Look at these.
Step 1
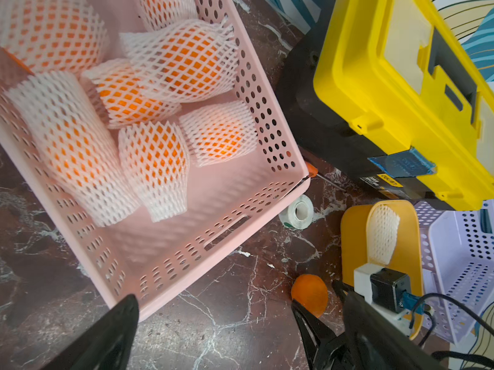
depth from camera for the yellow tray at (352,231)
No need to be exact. Around 386 millimetres
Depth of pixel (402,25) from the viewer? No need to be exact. Around 226 millimetres
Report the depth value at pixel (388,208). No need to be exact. Around 421 millimetres
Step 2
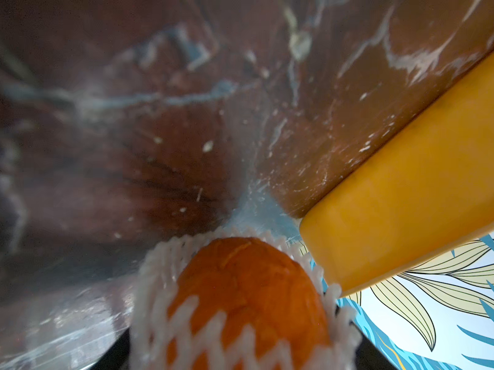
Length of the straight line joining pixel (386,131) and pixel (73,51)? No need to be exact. Around 150 millimetres
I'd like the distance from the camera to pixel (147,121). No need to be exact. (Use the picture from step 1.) Around 233 millimetres
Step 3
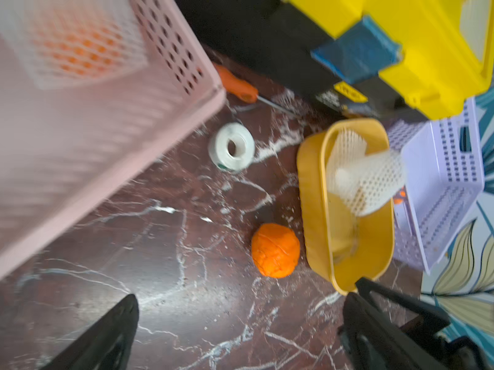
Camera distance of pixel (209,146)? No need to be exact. Around 265 millimetres
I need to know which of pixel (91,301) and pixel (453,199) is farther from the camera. Pixel (453,199)
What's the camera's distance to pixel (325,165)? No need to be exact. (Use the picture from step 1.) Around 411 millimetres
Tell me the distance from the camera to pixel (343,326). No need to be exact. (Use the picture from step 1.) Around 409 millimetres
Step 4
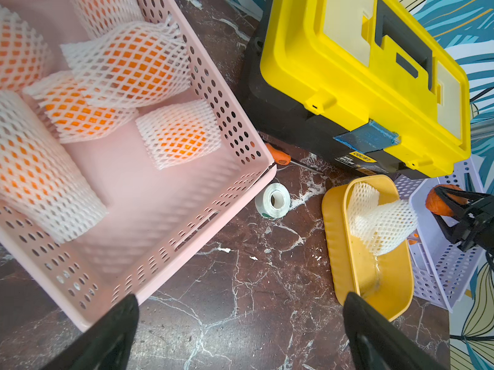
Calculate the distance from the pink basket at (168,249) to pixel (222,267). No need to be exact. Around 103 millimetres
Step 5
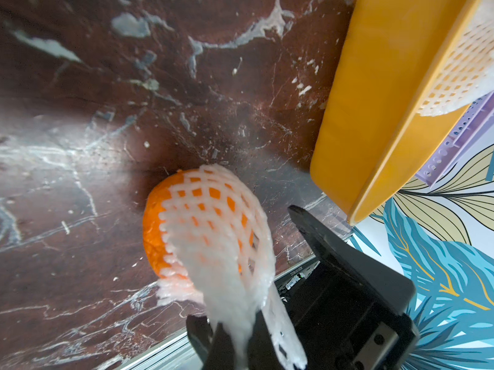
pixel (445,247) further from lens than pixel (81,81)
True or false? True
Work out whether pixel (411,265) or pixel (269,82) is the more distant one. Pixel (411,265)
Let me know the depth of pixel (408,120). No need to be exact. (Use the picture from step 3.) Around 297 millimetres
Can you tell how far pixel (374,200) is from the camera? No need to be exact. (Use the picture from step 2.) Around 148 millimetres
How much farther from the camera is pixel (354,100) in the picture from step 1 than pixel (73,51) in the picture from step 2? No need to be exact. 194 millimetres
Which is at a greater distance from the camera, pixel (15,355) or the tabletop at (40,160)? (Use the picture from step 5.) Pixel (15,355)
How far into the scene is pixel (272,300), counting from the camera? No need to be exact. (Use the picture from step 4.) Around 349 millimetres
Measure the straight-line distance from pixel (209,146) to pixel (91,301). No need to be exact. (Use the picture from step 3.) Around 206 millimetres
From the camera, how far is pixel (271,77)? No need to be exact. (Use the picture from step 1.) Around 364 millimetres
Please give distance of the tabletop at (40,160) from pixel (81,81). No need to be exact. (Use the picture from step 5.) Around 36 millimetres
